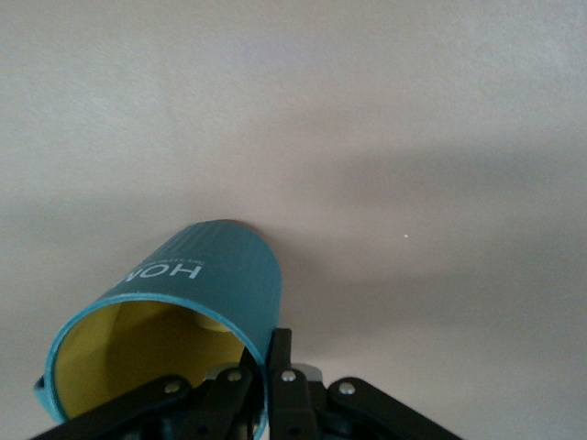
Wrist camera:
Operator: Estimate depth: pixel <518, 108>. Use m. A rough figure will do. Return JSON.
Robot: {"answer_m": 0.19}
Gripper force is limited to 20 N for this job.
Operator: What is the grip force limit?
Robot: 20 N
Operator: What's the camera's distance to pixel <466, 196> in m? A rough figure will do. Return JSON.
Robot: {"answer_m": 0.20}
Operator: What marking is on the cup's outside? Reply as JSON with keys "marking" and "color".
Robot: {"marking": "lettering", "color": "white"}
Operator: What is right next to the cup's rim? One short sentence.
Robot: The black gripper jaws are next to the cup's rim.
Operator: how far away is the cup at <174, 321> from pixel <304, 103>
Use m. A rough figure will do. Return JSON.
Robot: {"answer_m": 0.14}
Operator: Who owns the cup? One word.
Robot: Unknown
